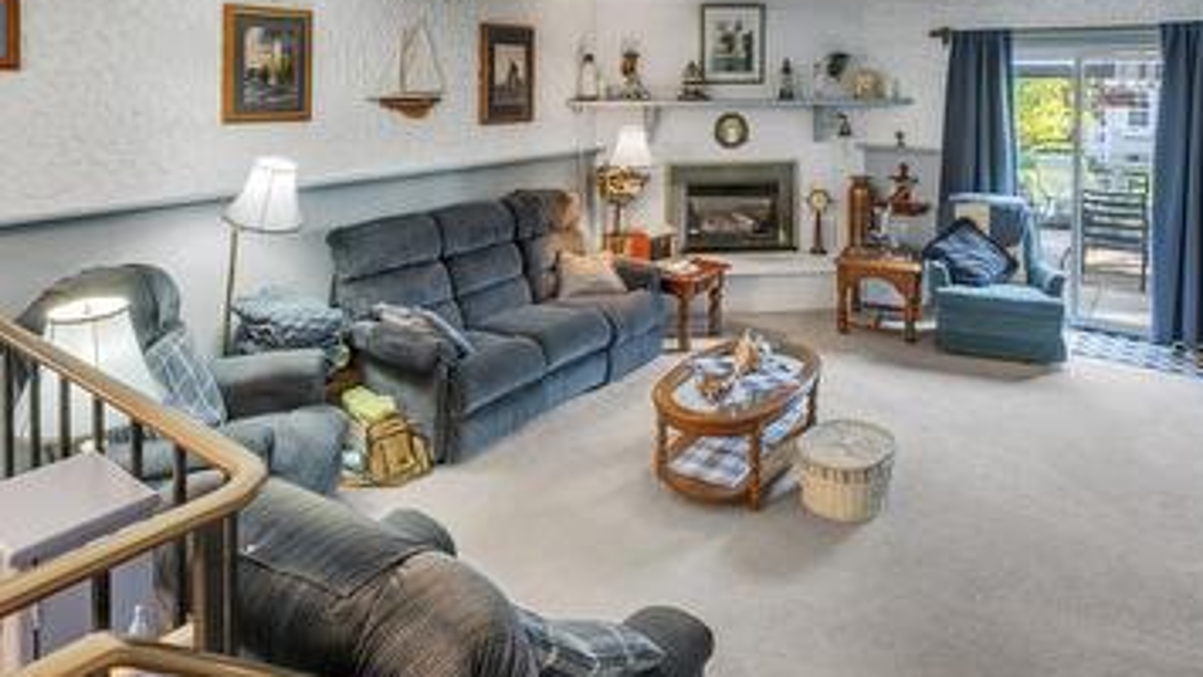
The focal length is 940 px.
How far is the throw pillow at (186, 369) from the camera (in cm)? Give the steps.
Edges: (162, 335), (215, 427)
Actual size ≈ 38.2 cm
Size in pixels = √((215 − 162)² + (427 − 335)²) = 106 px
Distance = focal length × actual size / size in pixels = 940 × 38.2 / 106 = 338.8 cm
